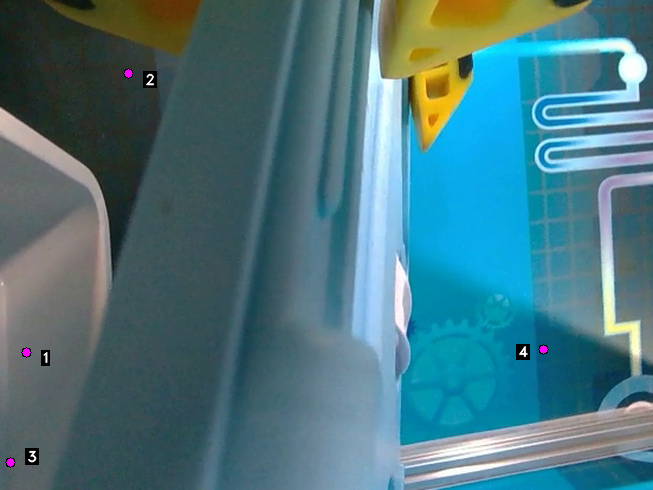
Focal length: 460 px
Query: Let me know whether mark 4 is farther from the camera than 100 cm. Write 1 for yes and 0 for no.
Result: 0
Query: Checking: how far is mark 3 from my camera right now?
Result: 26.6 cm
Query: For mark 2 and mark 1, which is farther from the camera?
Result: mark 2
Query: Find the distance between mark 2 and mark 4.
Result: 60.0 cm
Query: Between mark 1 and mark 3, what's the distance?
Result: 6.0 cm
